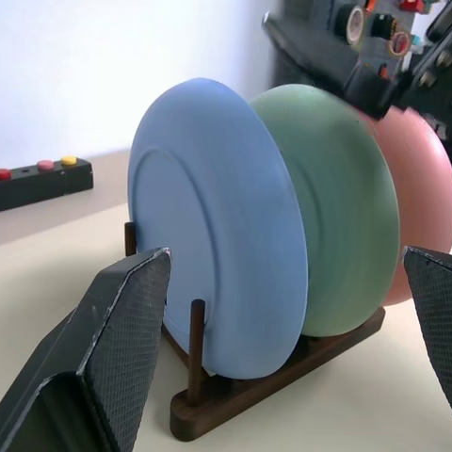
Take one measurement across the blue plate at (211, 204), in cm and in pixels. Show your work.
Actual span ≈ 16.7 cm
Endpoints: (180, 85), (258, 377)
Span in pixels = √((258 - 180)² + (377 - 85)²) = 302 px
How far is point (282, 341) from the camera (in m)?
0.185
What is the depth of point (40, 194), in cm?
52.3
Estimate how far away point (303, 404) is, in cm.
26.8
